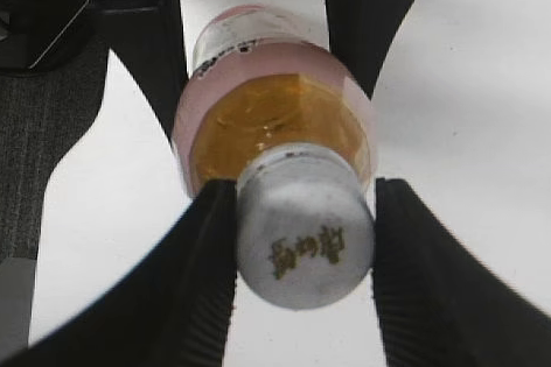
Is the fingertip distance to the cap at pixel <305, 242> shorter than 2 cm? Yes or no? Yes.
